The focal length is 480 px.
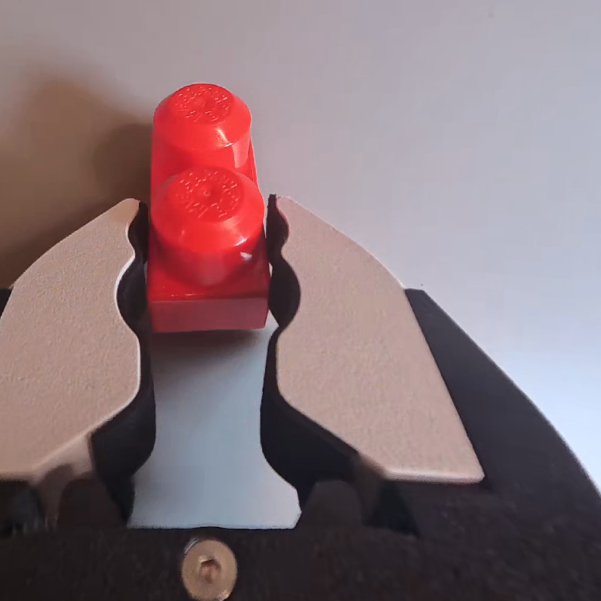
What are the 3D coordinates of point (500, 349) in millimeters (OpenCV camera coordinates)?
(68, 15, 190)

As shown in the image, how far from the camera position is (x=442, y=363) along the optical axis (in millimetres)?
86

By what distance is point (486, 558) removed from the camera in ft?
0.209

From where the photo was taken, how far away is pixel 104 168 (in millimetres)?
151

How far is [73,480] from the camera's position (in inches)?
2.51

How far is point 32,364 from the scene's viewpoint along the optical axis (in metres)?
0.073

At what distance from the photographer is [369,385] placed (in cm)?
8.0

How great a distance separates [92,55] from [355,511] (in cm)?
16.5

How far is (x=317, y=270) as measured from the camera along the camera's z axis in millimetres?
101

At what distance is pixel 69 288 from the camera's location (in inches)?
3.45

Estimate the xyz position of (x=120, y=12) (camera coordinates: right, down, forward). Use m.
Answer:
(-0.067, -0.107, 0.156)

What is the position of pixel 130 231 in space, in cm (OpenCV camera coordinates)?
(-4.1, -1.7, 10.6)

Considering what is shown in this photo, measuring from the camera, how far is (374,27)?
187 millimetres
